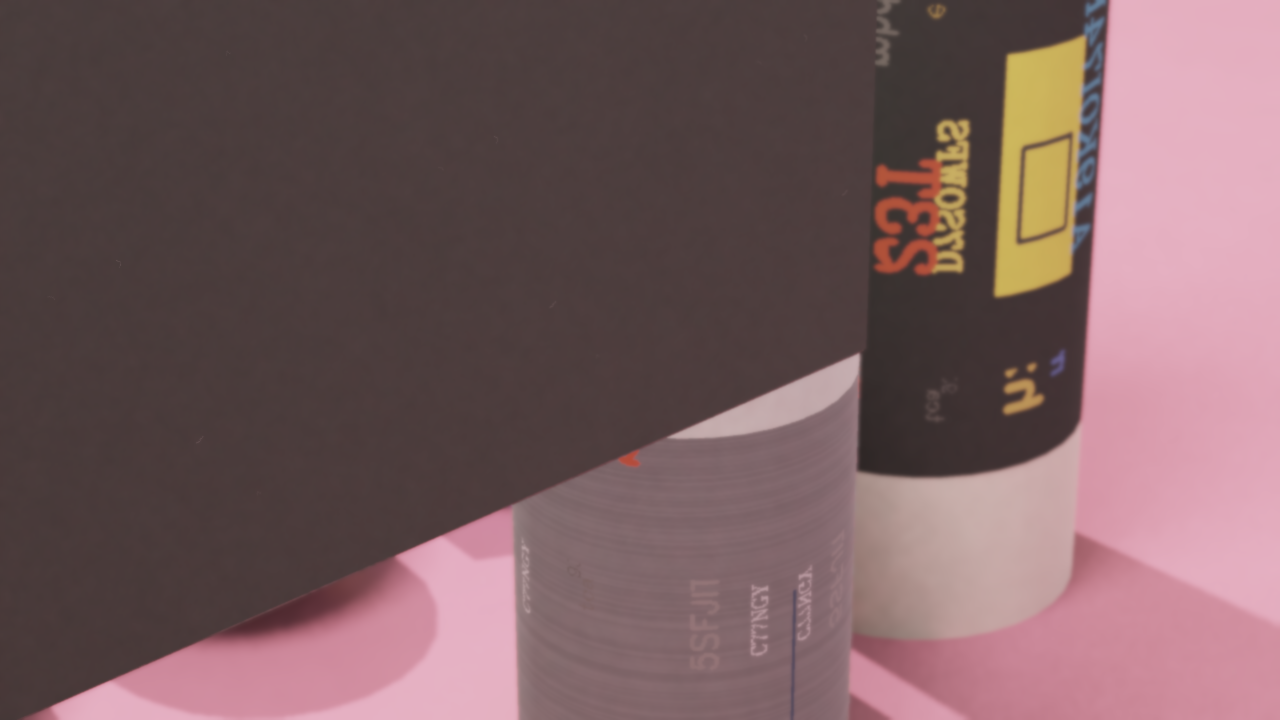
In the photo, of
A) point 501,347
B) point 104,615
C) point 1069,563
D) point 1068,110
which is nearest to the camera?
point 104,615

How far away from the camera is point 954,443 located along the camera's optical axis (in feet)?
1.98

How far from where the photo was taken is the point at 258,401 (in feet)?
1.15

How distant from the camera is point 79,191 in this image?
0.32 m

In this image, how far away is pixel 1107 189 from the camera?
865mm

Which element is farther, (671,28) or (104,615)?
(671,28)

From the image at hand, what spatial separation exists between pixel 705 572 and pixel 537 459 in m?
0.09

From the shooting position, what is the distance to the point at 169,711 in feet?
1.97

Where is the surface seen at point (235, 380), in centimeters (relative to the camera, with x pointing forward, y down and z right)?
(34.5, 0.2, -4.9)

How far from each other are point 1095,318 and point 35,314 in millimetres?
496

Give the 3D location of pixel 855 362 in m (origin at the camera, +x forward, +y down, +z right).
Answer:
(0.477, 0.000, 0.036)

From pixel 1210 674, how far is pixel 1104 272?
21.8cm

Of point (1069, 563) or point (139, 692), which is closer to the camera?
point (139, 692)

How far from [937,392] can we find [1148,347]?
0.588 feet

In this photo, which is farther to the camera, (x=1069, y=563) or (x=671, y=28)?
(x=1069, y=563)

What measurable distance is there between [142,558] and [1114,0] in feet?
2.44

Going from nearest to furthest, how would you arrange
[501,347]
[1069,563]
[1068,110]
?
[501,347]
[1068,110]
[1069,563]

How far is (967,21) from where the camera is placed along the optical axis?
56.4 centimetres

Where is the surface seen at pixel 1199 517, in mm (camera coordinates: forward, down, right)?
(675, 37, 133)

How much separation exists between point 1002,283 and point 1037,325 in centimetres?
1.5

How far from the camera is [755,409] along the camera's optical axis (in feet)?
1.50

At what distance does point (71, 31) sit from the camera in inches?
12.33

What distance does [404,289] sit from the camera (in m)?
0.36
